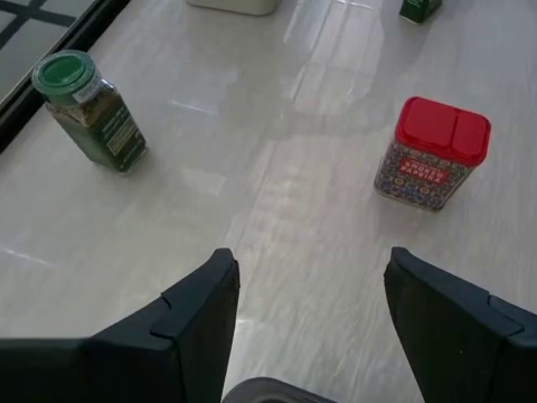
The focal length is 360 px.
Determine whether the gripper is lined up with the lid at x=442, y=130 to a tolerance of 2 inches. nope
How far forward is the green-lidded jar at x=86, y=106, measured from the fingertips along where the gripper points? 7.8 inches
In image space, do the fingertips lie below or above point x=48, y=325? above
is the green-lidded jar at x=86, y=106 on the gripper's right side nope
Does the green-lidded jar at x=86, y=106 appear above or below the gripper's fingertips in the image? above
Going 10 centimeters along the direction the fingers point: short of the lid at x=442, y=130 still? yep
